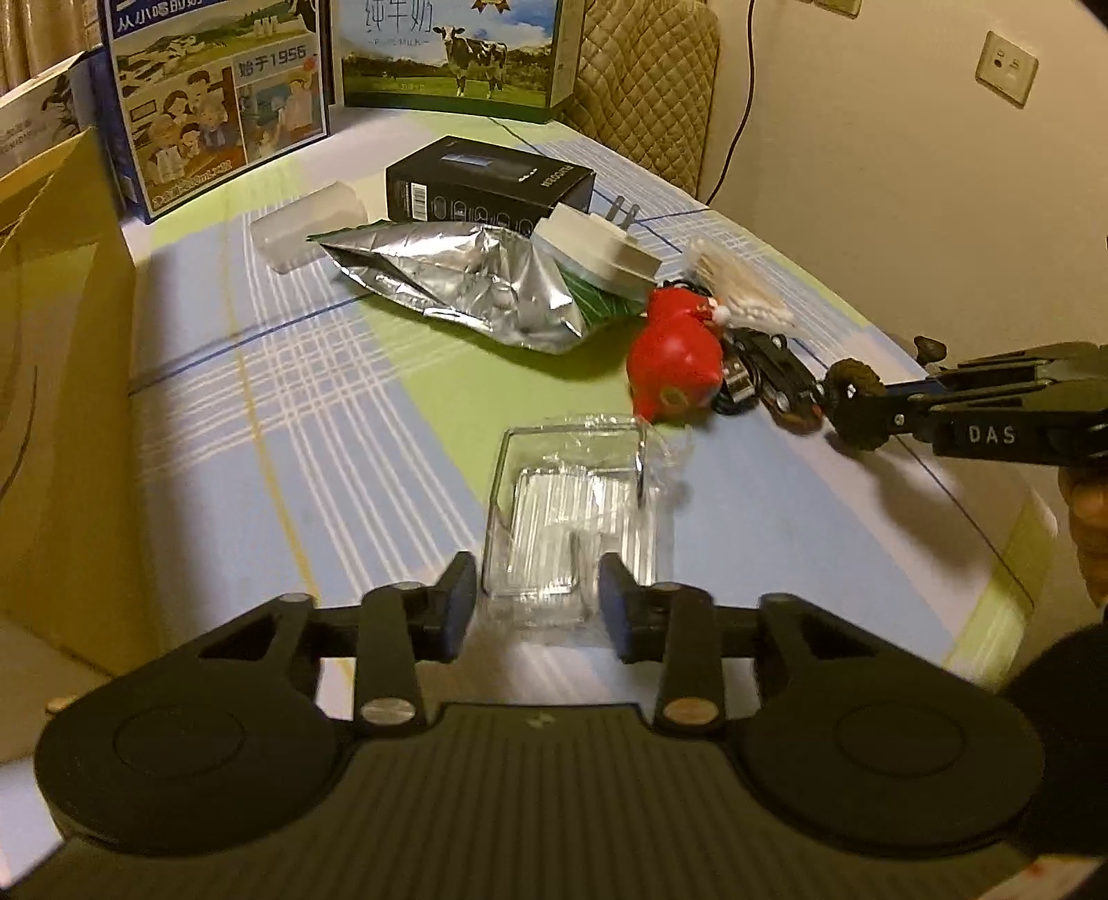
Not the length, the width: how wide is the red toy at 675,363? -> 1.7 in.
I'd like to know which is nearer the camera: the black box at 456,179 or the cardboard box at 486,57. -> The black box.
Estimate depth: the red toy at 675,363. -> 8.5 in.
